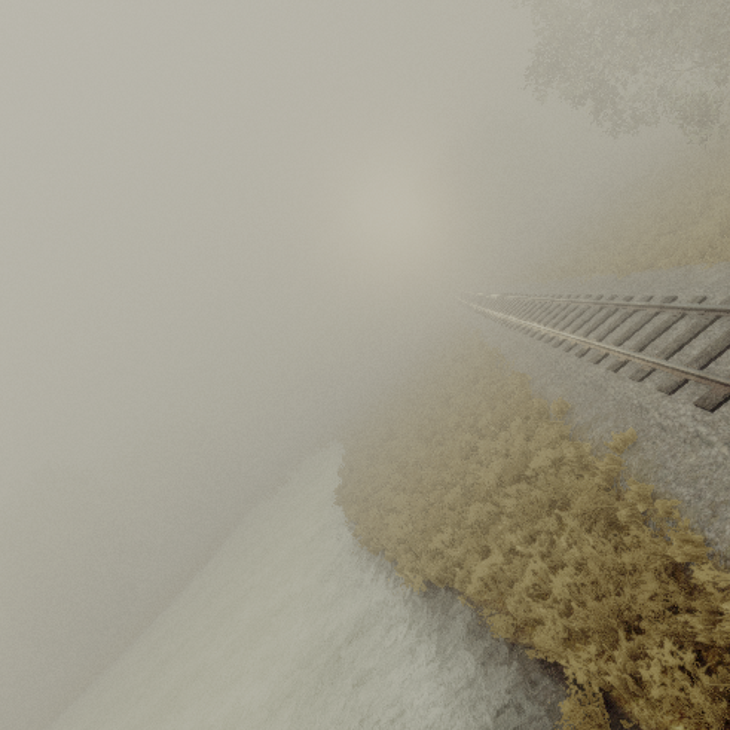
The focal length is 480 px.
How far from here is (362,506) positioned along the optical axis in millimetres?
18291

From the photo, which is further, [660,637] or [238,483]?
[238,483]

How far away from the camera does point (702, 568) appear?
193 inches

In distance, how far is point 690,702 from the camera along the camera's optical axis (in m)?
4.30

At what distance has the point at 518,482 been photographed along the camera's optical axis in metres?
10.8

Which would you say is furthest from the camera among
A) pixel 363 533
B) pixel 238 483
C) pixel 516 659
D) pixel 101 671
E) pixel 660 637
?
pixel 238 483

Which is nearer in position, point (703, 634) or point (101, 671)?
point (703, 634)

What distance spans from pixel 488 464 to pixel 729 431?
7.55 meters

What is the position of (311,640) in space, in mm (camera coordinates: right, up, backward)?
(-1487, -7978, -13774)

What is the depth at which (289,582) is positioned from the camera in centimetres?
2060

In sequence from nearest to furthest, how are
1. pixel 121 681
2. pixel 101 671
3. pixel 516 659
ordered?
1. pixel 516 659
2. pixel 121 681
3. pixel 101 671

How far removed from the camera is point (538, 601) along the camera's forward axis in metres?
7.33

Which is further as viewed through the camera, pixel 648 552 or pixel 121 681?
pixel 121 681

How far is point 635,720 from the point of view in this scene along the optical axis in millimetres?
4872

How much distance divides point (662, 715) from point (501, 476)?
23.2ft

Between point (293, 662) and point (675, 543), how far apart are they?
11.8 m

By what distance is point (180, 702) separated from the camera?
19122 millimetres

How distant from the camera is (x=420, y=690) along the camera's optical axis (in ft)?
26.9

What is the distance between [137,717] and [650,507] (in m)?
25.8
